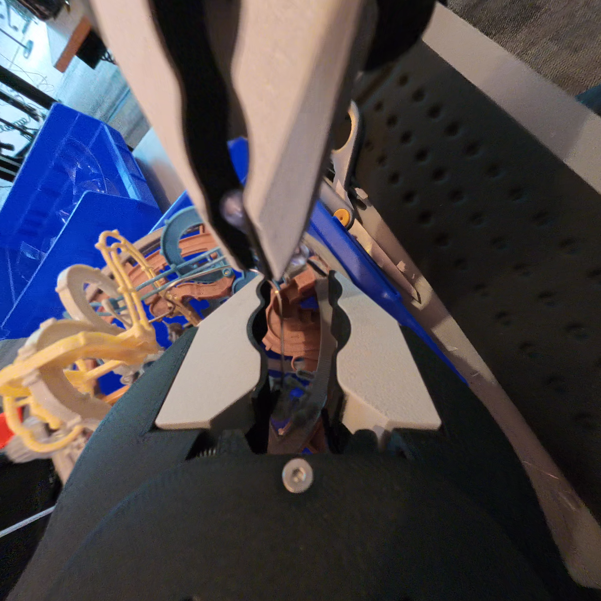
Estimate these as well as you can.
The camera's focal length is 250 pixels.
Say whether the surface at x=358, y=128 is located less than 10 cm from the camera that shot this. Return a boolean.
False
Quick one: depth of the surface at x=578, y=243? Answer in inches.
Approximately 5.7 in.
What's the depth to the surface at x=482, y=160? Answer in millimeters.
Approximately 172 mm.
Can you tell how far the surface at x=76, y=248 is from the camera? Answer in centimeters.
Approximately 31.4 cm.
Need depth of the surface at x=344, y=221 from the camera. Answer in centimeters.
Approximately 23.6 cm.
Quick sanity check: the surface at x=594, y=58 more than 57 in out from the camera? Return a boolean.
False
